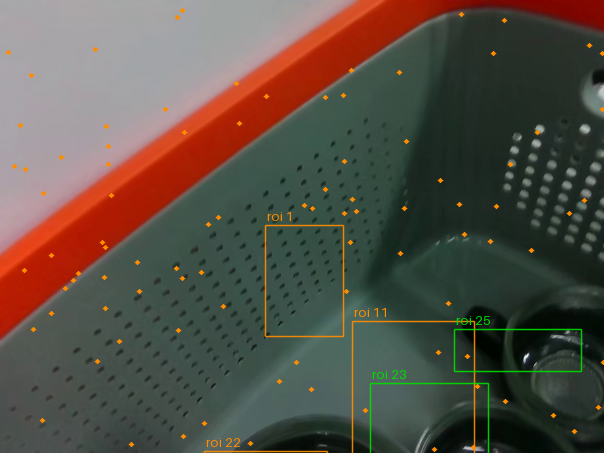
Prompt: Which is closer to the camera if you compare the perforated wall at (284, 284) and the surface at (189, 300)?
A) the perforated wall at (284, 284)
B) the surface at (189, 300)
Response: B) the surface at (189, 300)

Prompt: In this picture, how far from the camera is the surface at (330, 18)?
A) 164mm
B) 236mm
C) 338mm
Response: B) 236mm

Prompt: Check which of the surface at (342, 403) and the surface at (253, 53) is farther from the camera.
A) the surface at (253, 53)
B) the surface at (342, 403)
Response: B) the surface at (342, 403)

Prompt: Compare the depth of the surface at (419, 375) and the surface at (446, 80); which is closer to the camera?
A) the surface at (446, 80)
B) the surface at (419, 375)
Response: A) the surface at (446, 80)

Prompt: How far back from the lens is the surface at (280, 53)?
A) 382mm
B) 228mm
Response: B) 228mm

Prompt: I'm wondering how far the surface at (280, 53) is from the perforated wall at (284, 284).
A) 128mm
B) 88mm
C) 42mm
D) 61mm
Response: A) 128mm

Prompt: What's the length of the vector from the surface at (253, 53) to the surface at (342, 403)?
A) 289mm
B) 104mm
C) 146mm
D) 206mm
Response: D) 206mm

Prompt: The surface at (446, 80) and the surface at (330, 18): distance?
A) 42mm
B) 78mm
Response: B) 78mm

